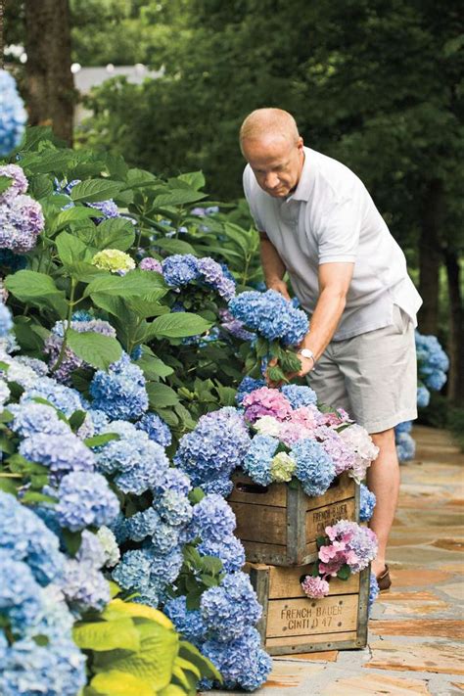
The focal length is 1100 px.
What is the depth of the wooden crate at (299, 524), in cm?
335.7
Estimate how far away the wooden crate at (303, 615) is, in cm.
346.5
